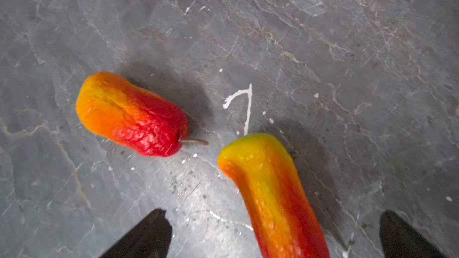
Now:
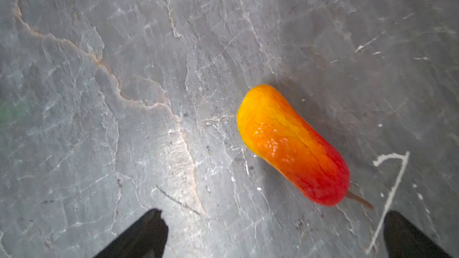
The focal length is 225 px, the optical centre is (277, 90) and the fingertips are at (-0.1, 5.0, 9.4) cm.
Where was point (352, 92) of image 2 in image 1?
[190, 51]
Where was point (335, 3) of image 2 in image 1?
out of view
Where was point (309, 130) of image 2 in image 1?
[128, 94]
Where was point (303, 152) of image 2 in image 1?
[117, 114]
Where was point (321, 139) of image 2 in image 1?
[143, 98]
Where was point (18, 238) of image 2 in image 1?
out of view
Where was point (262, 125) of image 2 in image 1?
[88, 105]
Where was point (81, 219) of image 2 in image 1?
out of view
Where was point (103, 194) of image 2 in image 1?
[10, 224]
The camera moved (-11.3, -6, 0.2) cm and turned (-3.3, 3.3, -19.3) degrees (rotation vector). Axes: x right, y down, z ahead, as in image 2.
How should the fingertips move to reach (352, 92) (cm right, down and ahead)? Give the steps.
Match in image 1: (190, 51)
Lens distortion: small
Corrected for the turn = (190, 51) rotated by (3.3, -3.3, 19.3) degrees = (194, 7)
Parallax in x = 194 - 352 = -158 px
Pixels from centre = 194 - 277 = -83 px
Depth = (focal length * move right - pixels from centre * move ahead) / parallax = (225 * (-11.3) - (-83) * 0.2) / (-158) = (-2542.5 - (-16.6)) / (-158) = -2525.9 / (-158) = 16.0 cm
Right of the camera = (x - centre x) * depth / focal length = (352 - 277) * 16.0 / 225 = 5.3 cm
Down from the camera = (y - centre y) * depth / focal length = (92 - 90) * 16.0 / 225 = 0.1 cm
Offset = (right, down, depth) - fingertips = (5.3, 0.1, 16.0) - (-0.1, 5.0, 9.4) = (5.4, -4.9, 6.6) cm
Between the fingers? no
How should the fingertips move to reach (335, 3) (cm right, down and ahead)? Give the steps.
Match in image 1: out of view, so can't triangulate
Estimated depth: about 16.6 cm
Right of the camera: about 4.3 cm
Down from the camera: about -6.1 cm
Offset = (right, down, depth) - fingertips = (4.3, -6.1, 16.6) - (-0.1, 5.0, 9.4) = (4.4, -11.1, 7.2) cm
Between the fingers? no
